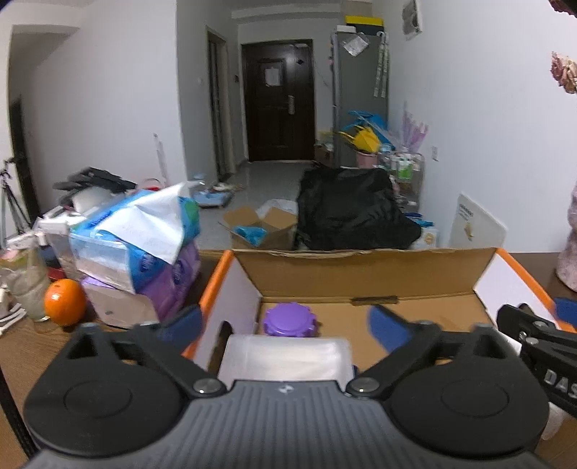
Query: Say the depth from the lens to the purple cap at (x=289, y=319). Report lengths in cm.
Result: about 25.7 centimeters
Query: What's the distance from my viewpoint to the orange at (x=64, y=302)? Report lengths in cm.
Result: about 23.9 centimeters
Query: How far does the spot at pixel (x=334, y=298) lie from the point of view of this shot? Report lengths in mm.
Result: about 300 millimeters
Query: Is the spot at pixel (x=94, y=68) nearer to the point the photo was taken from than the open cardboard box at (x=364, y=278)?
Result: no
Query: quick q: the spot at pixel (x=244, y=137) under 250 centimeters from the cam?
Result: no
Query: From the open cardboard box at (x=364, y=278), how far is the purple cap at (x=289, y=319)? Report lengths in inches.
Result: about 3.7 inches
